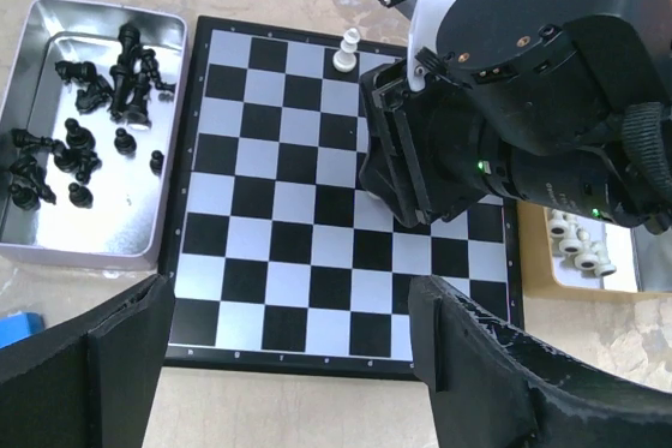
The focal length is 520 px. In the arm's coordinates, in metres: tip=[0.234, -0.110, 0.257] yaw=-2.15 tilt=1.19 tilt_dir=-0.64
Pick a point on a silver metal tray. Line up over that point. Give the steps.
Silver metal tray: pixel (102, 237)
Where the gripper would land: (257, 347)
Gap right in the image ≈ -0.117 m
Gap up in the image ≈ 0.076 m
Image right, in the arm's axes = (cos(yaw), sin(yaw)) = (cos(-2.15), sin(-2.15)) = (-0.547, -0.837)
Image up, in the arm's axes = (-sin(yaw), cos(yaw)) = (0.837, -0.547)
Move = gap right · image right + gap up · image up = -0.117 · (-0.547, -0.837) + 0.076 · (0.837, -0.547) = (0.128, 0.056) m
New position = tip + move = (0.234, -0.110) + (0.128, 0.056) = (0.362, -0.054) m
Length of the move = √(0.128² + 0.056²) = 0.140 m
Lined up before moving (within 0.02 m)? 0.140 ≥ 0.02, so no
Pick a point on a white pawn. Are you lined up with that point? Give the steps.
White pawn: pixel (343, 59)
Where the gripper would land: (257, 347)
Gap right in the image ≈ 0.059 m
Gap up in the image ≈ 0.233 m
Image right, in the arm's axes = (cos(yaw), sin(yaw)) = (cos(-2.15), sin(-2.15)) = (-0.547, -0.837)
Image up, in the arm's axes = (-sin(yaw), cos(yaw)) = (0.837, -0.547)
Move = gap right · image right + gap up · image up = 0.059 · (-0.547, -0.837) + 0.233 · (0.837, -0.547) = (0.163, -0.177) m
New position = tip + move = (0.234, -0.110) + (0.163, -0.177) = (0.397, -0.287) m
Length of the move = √(0.163² + (-0.177)²) = 0.241 m
Lined up (within 0.02 m)? 0.241 ≥ 0.02, so no
